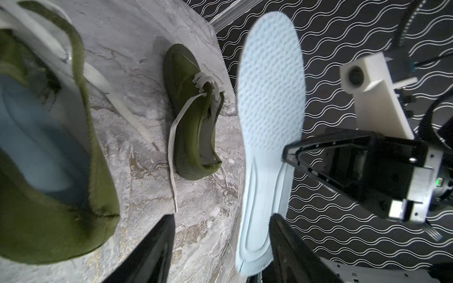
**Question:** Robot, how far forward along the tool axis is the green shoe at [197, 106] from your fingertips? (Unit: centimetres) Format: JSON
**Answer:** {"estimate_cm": 19.9}

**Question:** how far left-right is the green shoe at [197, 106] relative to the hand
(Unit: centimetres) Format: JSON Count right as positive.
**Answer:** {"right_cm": -4.4}

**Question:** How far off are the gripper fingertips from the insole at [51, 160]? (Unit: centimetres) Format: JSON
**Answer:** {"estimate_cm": 15.8}

